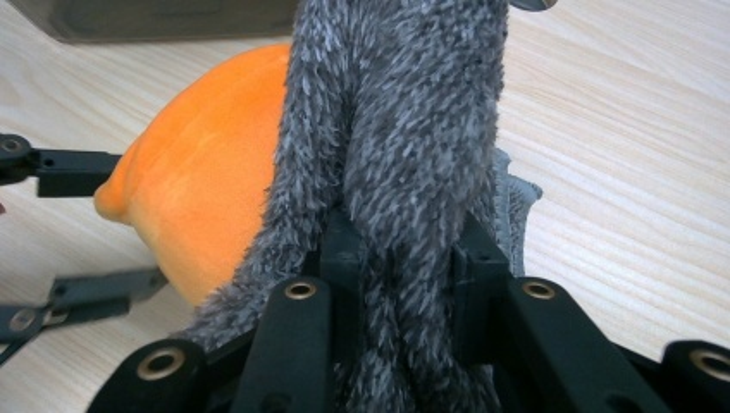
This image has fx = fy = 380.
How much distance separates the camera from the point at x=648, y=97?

Around 261 millimeters

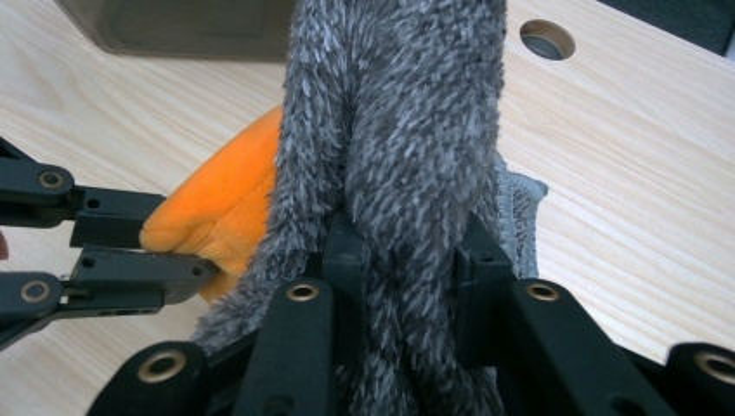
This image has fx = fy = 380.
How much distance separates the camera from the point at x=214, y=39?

Around 263 millimeters

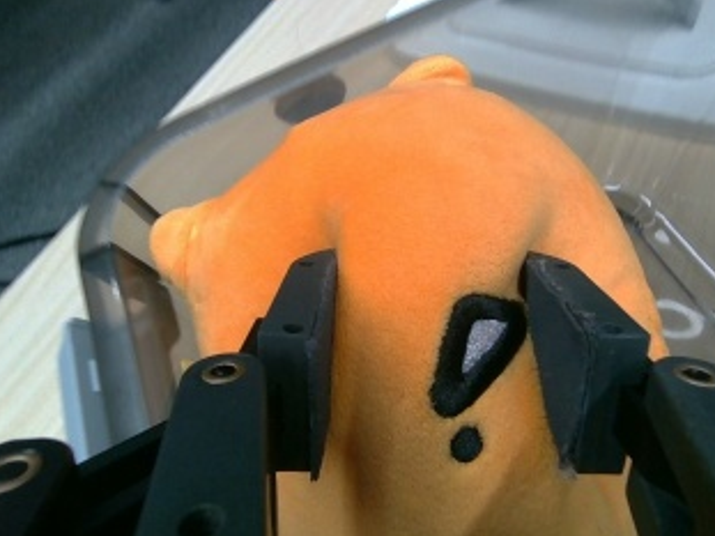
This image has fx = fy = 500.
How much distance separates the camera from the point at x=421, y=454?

Around 94 millimeters

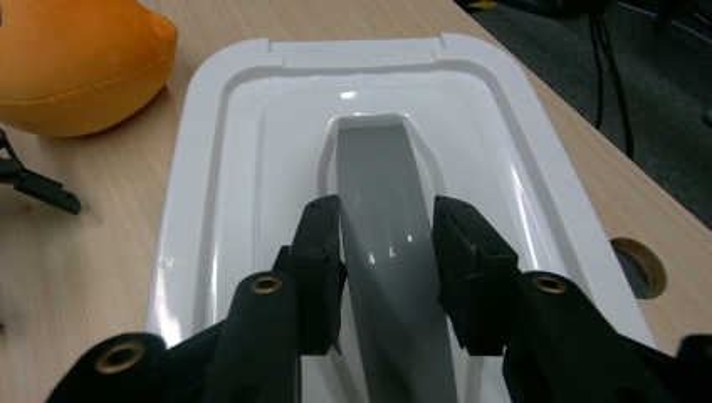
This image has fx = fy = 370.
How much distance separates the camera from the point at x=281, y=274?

Around 73 millimeters

